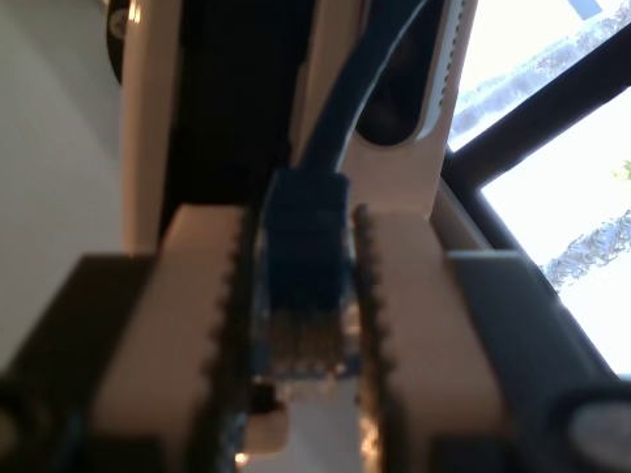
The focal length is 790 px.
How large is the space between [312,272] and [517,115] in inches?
95.87

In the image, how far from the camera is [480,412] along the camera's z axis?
75mm

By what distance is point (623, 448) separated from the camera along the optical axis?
0.067 metres

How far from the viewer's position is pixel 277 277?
0.361ft

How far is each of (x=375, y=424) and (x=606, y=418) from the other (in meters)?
0.022

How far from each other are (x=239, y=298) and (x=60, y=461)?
0.113ft

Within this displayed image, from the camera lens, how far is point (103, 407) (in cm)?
7.4

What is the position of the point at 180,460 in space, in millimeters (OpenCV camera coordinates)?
(-12, 20, 72)

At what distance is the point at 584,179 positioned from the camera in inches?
132.85

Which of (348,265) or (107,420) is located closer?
(107,420)

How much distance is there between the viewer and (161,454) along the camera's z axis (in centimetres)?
7.3

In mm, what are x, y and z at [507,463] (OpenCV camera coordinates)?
(17, 20, 70)

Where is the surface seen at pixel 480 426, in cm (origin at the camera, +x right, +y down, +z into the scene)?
(1.5, 1.7, 7.3)

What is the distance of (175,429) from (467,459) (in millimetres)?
27

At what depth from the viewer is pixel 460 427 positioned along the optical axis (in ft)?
0.239

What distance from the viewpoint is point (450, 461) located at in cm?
7.2

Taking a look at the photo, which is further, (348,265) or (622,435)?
(348,265)

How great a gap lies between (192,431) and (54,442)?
13 mm

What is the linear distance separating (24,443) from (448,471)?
36 mm

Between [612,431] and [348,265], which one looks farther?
[348,265]

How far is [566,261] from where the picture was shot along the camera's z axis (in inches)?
137.19
